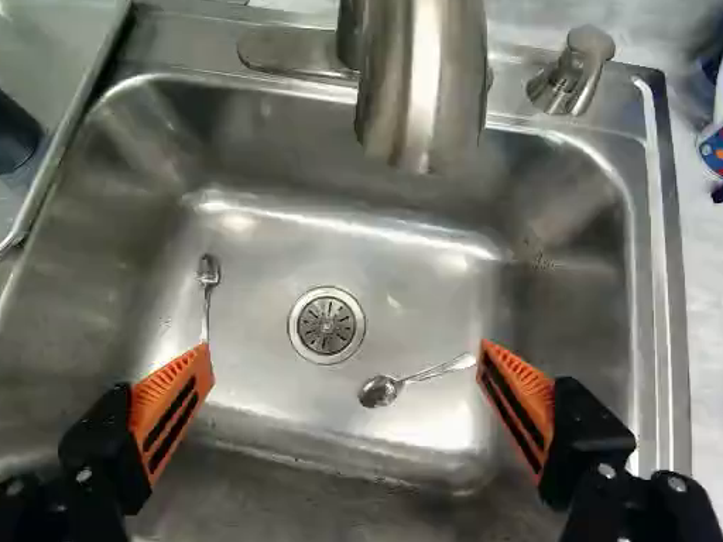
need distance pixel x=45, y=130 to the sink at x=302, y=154 10.2 in
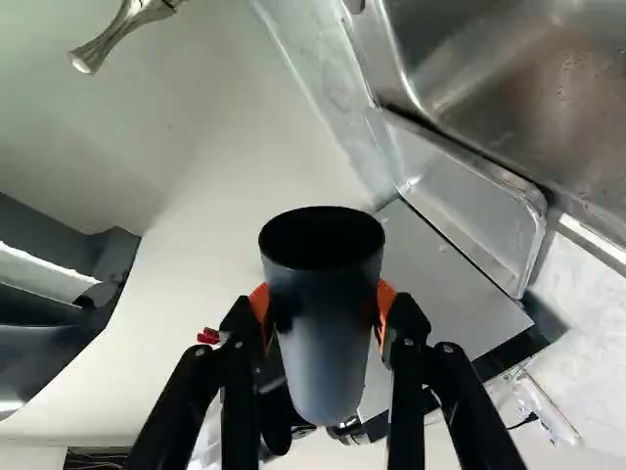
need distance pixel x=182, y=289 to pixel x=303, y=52 23.0 in
